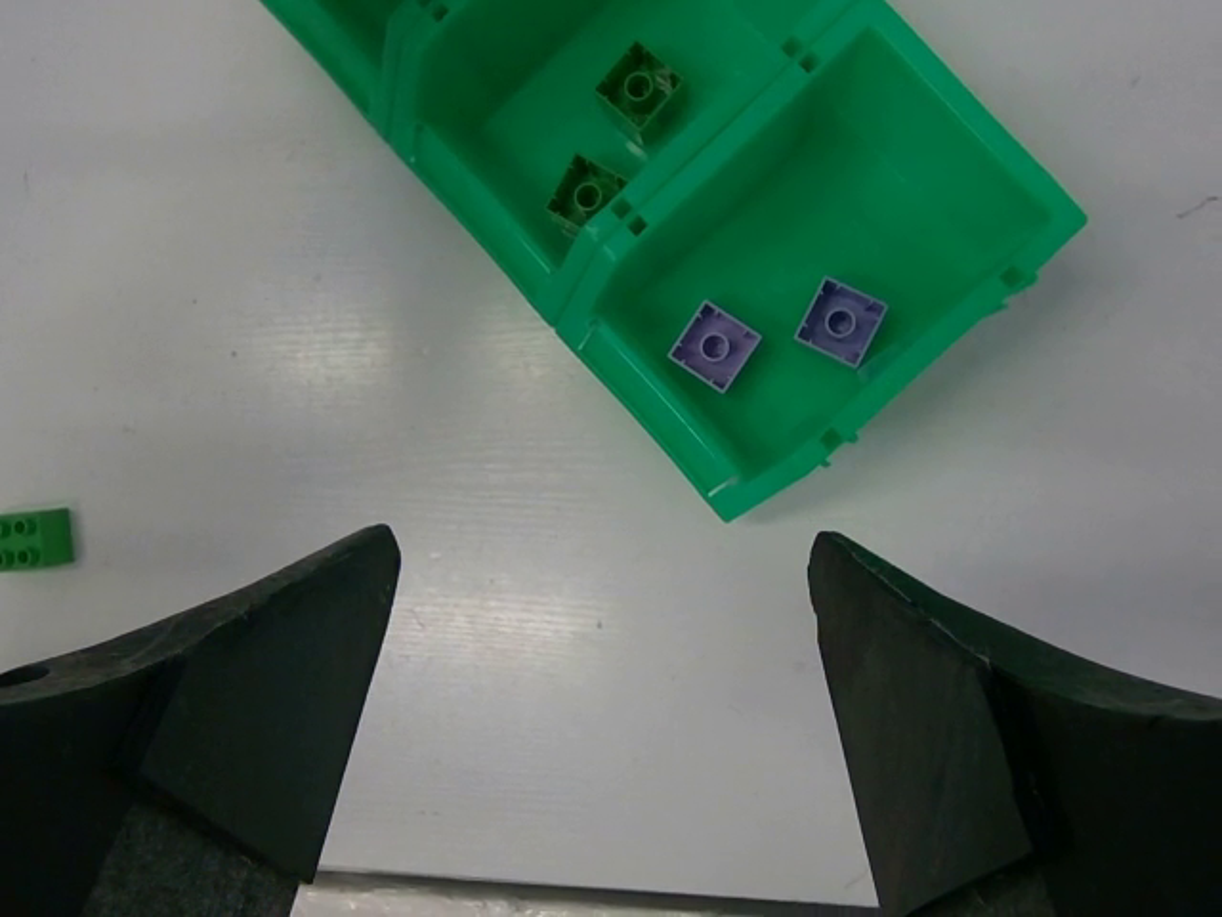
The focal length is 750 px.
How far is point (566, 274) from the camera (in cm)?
31.5
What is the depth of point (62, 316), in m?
0.42
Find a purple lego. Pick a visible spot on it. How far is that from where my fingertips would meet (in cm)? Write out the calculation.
Where the fingertips would meet: at (599, 548), depth ≈ 14.9 cm
Purple lego: at (715, 348), depth ≈ 34.8 cm
Ahead = object depth − fingertip depth = 34.8 − 14.9 = 19.9 cm
Right of the fingertips ≈ 4.6 cm
Down from the fingertips ≈ -6.8 cm
Total distance = √(ahead² + right² + down²) = √(19.9² + 4.6² + (-6.8)²) = 21.5 cm
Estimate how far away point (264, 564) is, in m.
0.41
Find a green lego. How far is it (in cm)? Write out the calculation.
Position in the image: (35, 539)
Edges: (32, 513), (38, 568)
Apparent size = √((38 − 32)² + (568 − 513)²) = 55 px
Physical size ≈ 3.0 cm
Depth = focal length × physical size ÷ apparent size = 750 × 3.0 ÷ 55 = 40.9 cm
